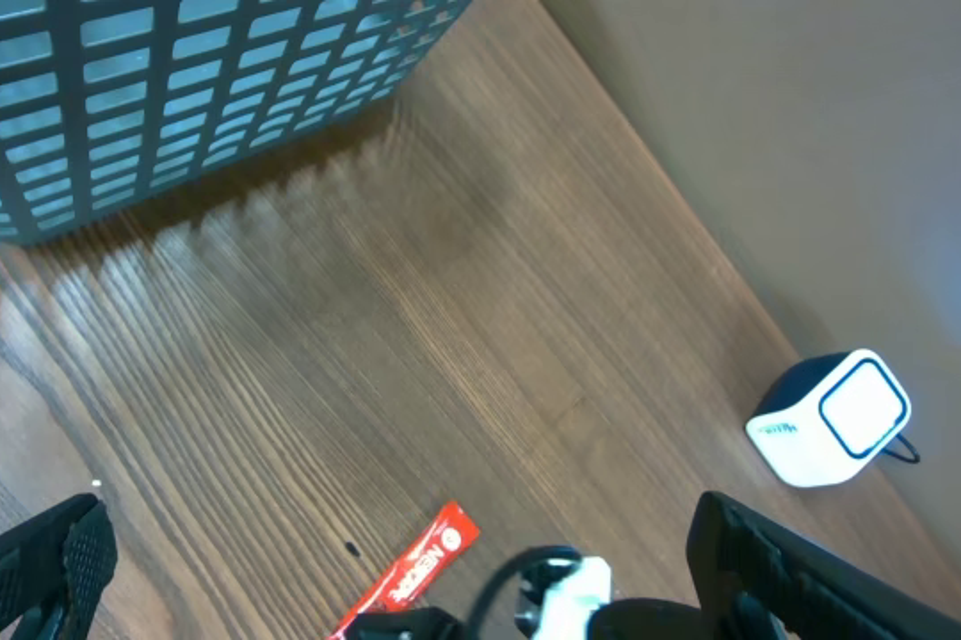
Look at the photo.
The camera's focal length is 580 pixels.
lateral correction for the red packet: Right
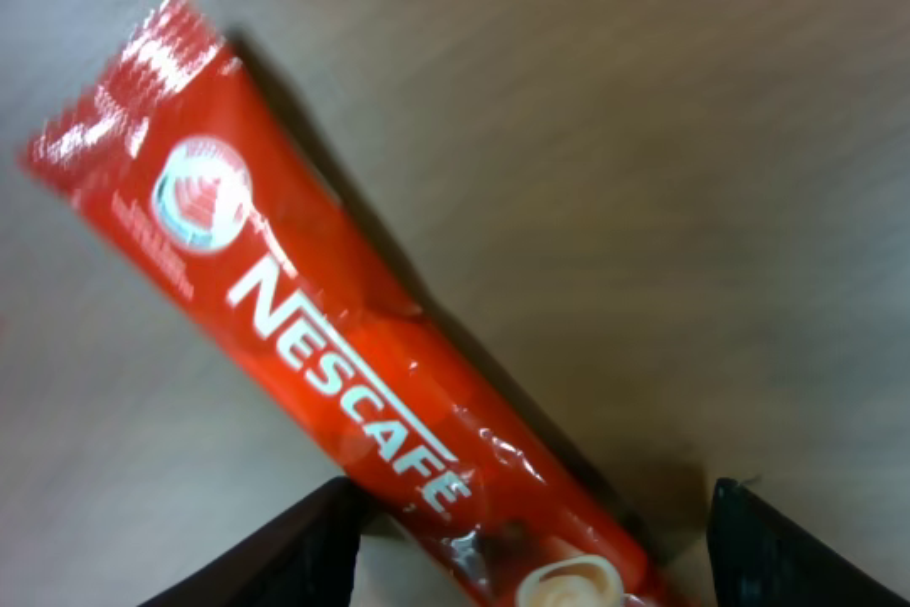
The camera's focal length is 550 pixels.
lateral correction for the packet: Left
